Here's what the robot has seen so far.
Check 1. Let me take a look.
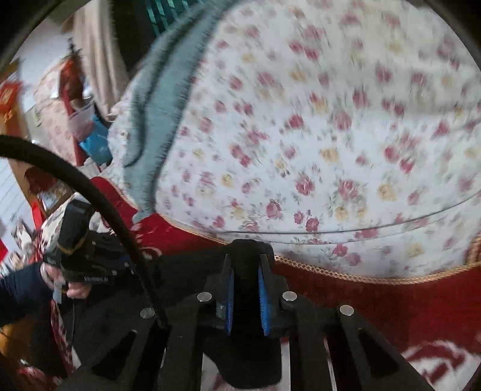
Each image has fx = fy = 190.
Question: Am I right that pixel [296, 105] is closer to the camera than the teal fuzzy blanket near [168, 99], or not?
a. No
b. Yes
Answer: b.

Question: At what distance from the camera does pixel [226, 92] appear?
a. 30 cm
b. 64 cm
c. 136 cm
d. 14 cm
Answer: a.

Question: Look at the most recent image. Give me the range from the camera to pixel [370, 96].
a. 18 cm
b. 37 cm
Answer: a.

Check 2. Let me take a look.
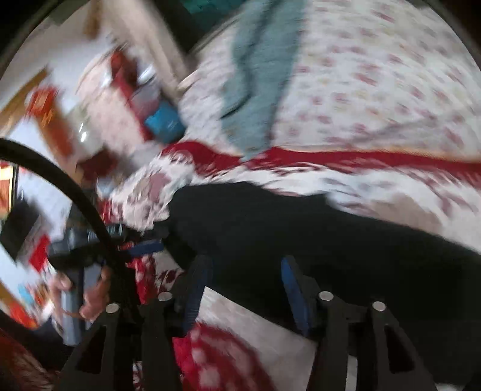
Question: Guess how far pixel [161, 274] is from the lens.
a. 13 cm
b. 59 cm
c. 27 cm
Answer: c.

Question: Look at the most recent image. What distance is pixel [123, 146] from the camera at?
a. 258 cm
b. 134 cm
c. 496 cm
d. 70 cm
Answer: b.

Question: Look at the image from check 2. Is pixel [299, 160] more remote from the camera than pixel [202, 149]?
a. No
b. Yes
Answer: a.

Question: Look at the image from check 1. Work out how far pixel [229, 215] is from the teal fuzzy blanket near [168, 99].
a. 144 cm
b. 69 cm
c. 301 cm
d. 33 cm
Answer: d.

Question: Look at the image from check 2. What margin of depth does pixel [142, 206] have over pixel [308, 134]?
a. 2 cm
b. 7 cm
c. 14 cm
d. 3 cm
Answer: c.

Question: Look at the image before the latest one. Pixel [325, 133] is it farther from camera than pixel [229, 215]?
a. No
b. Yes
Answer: a.

